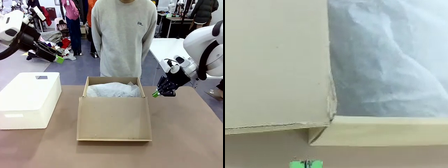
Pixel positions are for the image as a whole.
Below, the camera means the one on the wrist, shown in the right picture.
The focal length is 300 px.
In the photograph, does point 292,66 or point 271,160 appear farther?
point 271,160

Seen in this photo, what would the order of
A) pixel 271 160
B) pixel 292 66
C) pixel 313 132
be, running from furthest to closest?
pixel 271 160 → pixel 313 132 → pixel 292 66

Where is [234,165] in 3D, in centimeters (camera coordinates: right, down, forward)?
(-10.1, 8.3, 28.4)

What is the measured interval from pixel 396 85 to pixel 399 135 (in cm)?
4.3

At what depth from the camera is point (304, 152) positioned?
303mm

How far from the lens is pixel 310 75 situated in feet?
0.675

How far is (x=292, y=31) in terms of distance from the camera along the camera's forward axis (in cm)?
22.3

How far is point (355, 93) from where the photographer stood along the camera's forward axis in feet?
0.874

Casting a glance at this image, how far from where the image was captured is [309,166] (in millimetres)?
132

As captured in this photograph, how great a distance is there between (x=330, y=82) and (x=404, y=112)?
3.17 inches

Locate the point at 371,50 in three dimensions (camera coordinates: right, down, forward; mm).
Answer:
(31, -30, 266)

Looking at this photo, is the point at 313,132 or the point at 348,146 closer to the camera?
the point at 313,132

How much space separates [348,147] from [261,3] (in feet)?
0.560

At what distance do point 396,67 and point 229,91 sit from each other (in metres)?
0.142

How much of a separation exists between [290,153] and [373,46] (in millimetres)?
136

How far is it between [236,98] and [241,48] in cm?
4.3

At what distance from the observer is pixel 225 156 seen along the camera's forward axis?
28.4 cm

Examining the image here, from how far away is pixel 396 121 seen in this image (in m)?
0.206

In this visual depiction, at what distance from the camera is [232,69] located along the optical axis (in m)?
0.239

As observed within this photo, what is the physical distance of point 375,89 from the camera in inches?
10.20

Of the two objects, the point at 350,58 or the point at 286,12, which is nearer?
the point at 286,12

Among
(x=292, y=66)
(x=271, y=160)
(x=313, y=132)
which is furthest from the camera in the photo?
(x=271, y=160)

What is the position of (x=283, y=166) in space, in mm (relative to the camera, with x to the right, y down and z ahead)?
(-52, 84, 294)
